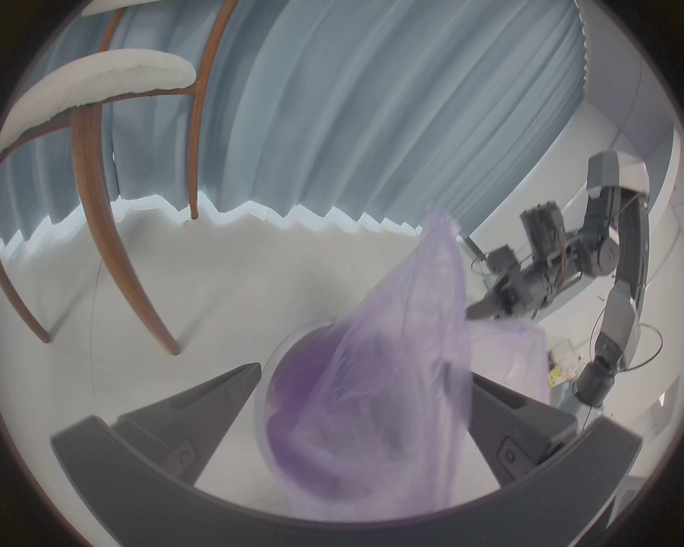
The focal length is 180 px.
How far is point (222, 277) from me, looking through this camera in centimetres? -> approx. 43.3 centimetres
Which is the more distant of point (265, 133) and point (185, 273)? -> point (265, 133)
Has point (199, 185) got more than 32 centimetres of space between it and the camera? -> yep
please estimate depth for point (272, 250)
Measure in centimetres. -> approx. 57.4 centimetres
